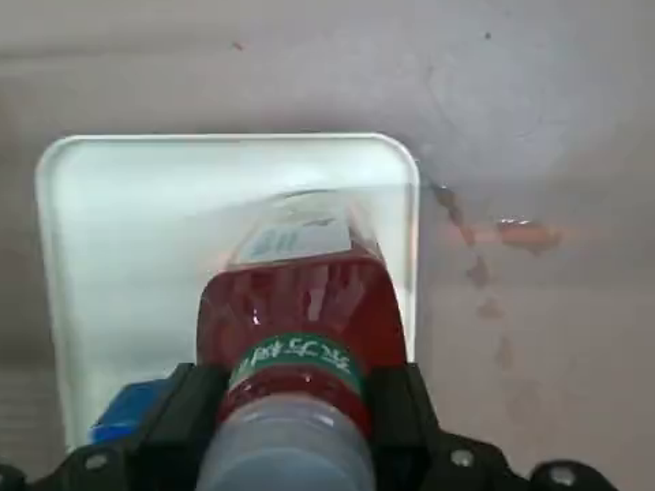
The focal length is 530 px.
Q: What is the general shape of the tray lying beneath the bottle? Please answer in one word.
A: Rectangular
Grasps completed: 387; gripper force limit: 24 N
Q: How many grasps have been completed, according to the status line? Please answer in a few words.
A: 387 grasps
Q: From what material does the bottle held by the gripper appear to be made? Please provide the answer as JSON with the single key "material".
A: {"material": "plastic"}
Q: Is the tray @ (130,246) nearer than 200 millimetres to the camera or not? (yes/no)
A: no
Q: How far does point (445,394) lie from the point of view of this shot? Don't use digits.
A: four hundred twelve millimetres
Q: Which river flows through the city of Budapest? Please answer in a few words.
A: The Danube
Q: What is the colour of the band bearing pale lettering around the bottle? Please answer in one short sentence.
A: The band is green.
